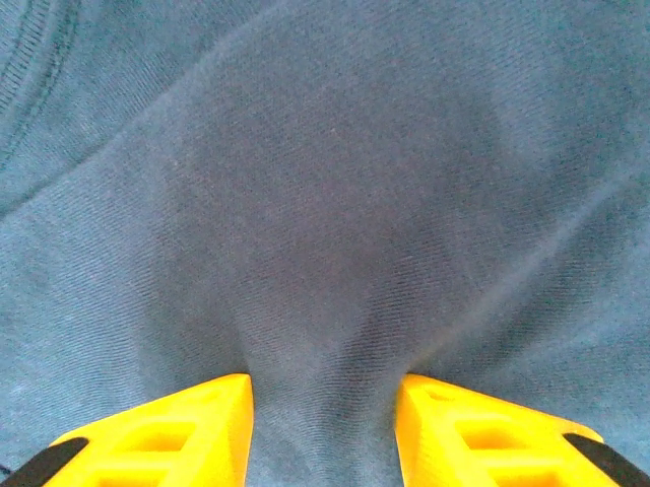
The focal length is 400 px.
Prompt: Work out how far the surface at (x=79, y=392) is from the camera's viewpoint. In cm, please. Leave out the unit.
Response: 10.5

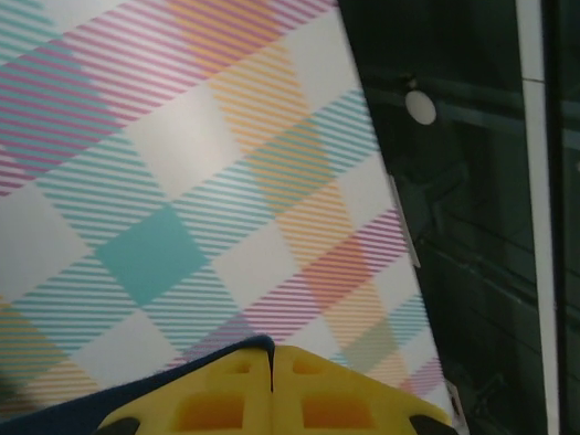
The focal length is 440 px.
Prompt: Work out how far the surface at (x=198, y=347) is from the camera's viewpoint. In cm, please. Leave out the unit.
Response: 51.8

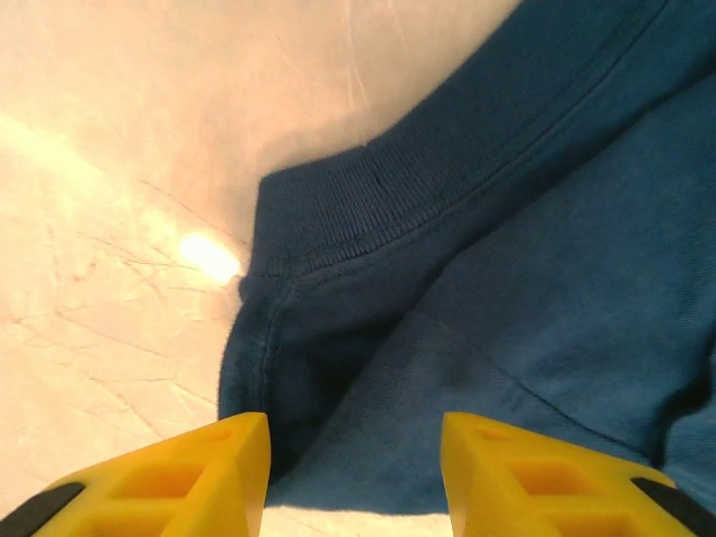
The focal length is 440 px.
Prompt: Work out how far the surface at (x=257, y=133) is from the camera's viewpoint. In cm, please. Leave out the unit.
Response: 10.4

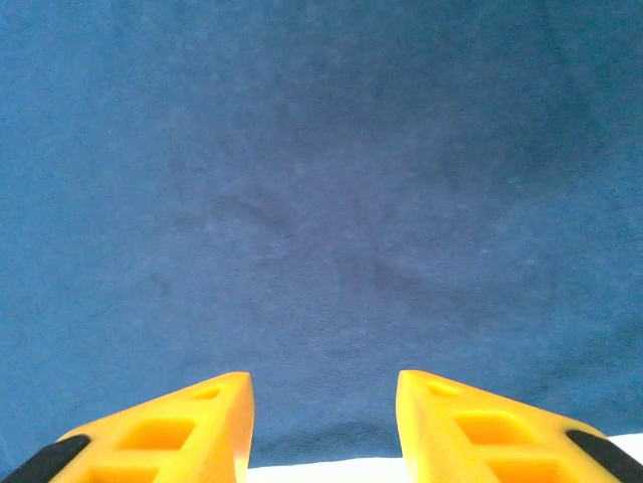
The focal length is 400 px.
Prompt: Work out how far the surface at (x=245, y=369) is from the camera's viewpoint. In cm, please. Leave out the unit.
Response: 19.3

